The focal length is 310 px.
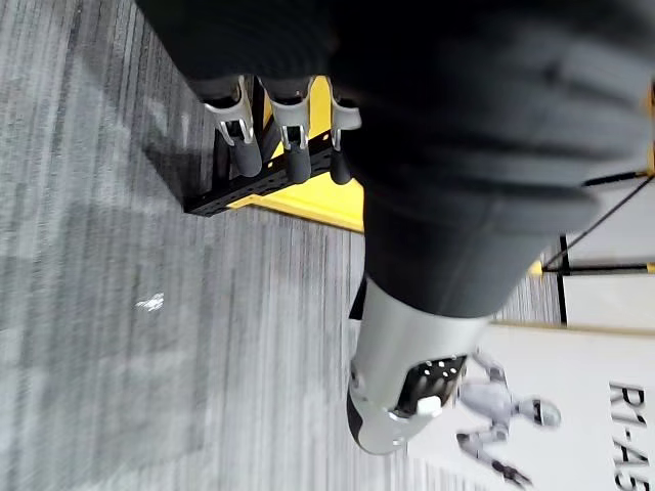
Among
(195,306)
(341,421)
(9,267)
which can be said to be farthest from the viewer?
(341,421)

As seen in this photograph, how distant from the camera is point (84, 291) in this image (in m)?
0.491

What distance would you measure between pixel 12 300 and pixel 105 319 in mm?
117

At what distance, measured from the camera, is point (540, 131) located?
5.0 centimetres

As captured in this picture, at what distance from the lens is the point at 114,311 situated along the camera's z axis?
0.516 meters

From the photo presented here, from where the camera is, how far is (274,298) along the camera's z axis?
2.429ft

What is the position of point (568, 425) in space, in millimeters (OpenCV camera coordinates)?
(560, 420, 747)

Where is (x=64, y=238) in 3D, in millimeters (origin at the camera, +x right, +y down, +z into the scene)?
(-423, -20, 480)

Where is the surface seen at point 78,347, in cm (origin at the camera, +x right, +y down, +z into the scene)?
(-40.2, 14.8, 47.8)

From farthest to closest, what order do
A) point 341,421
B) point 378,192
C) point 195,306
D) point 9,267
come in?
1. point 341,421
2. point 195,306
3. point 9,267
4. point 378,192

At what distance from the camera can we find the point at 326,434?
810 mm

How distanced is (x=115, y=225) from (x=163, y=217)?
0.078 meters

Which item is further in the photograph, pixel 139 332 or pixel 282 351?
pixel 282 351

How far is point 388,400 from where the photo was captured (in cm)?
10.7

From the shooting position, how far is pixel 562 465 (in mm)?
740

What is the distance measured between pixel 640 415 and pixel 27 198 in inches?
47.65

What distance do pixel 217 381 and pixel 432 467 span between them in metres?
0.976

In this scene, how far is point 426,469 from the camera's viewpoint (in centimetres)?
113.1

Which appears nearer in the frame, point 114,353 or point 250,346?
point 114,353

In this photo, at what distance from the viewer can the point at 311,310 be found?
814 millimetres

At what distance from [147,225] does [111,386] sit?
275 millimetres

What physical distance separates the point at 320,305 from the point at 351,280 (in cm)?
14.6

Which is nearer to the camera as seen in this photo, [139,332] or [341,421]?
[139,332]
